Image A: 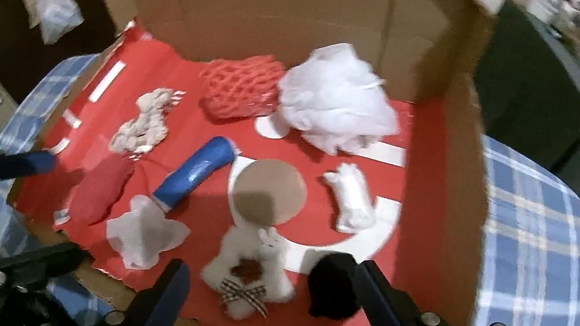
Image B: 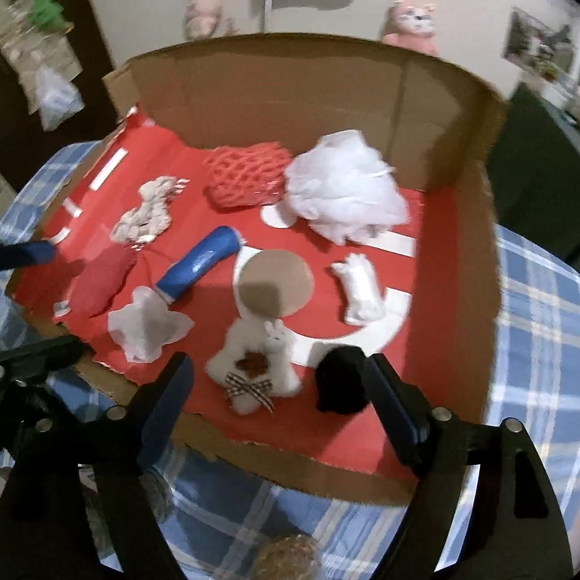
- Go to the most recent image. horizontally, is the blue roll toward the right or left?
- left
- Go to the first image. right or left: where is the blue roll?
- left
